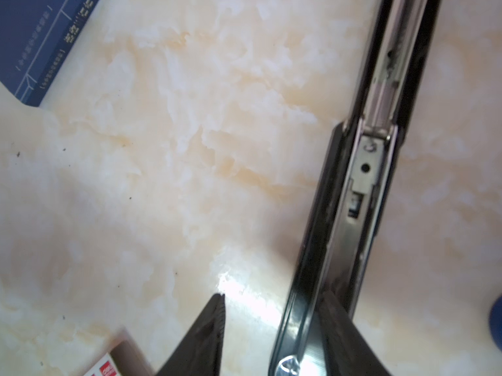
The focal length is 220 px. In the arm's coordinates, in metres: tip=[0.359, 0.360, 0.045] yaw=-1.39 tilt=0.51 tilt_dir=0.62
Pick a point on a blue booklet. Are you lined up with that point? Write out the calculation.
Blue booklet: pixel (20, 23)
Going straight down, the gripper lands at: (281, 271)
Offset right in the image ~ -0.183 m
Offset up in the image ~ 0.153 m
Image right, in the arm's axes = (cos(yaw), sin(yaw)) = (cos(-1.39), sin(-1.39)) = (0.180, -0.984)
Image up, in the arm's axes = (-sin(yaw), cos(yaw)) = (0.984, 0.180)
Move = offset right * image right + offset up * image up = -0.183 * (0.180, -0.984) + 0.153 * (0.984, 0.180) = (0.118, 0.208) m
Goal = tip + move = (0.359, 0.360) + (0.118, 0.208) = (0.477, 0.568) m
Distance to move = sqrt(0.118**2 + 0.208**2) = 0.239 m
Lined up (within 0.02 m)? 0.239 >= 0.02, so no
